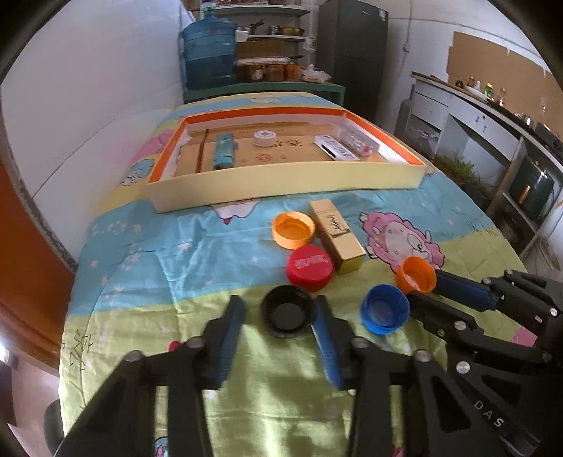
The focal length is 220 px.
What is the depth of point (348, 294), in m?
0.132
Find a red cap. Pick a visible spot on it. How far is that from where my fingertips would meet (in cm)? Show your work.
Where the fingertips would meet: at (278, 302), depth ~ 13.1 cm
Red cap: at (309, 269), depth ~ 13.2 cm
Ahead = object depth - fingertip depth = 13.2 - 13.1 = 0.1 cm
Right of the fingertips ~ 1.9 cm
Down from the fingertips ~ -2.0 cm
Total distance = sqrt(ahead**2 + right**2 + down**2) = sqrt(0.1**2 + 1.9**2 + (-2.0)**2) = 2.8 cm
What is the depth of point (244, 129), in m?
0.320
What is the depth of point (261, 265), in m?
0.145
